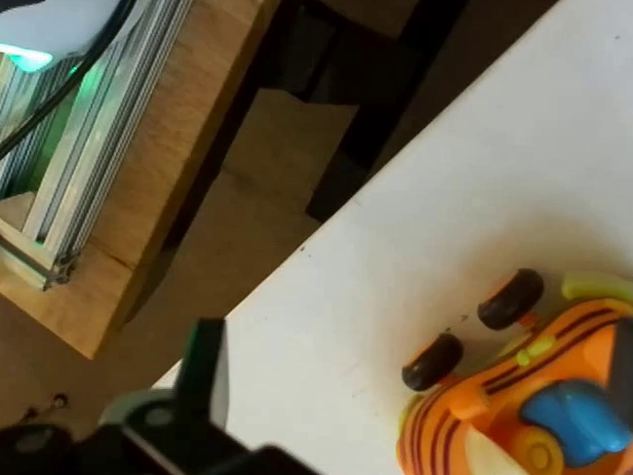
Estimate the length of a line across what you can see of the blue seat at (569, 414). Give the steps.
Real span: about 3.0 cm
Endpoints: (551, 385), (597, 459)
Span in pixels = sqrt((597 - 551)^2 + (459 - 385)^2) = 87 px
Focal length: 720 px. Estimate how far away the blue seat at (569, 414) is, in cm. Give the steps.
Depth = focal length * real span / span in pixels = 720 * 3.0 / 87 = 24.8 cm
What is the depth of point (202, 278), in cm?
139.1
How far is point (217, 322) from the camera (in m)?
0.150
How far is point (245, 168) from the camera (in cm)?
130.5
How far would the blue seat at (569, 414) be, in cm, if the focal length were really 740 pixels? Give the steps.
Depth = focal length * real span / span in pixels = 740 * 3.0 / 87 = 25.5 cm
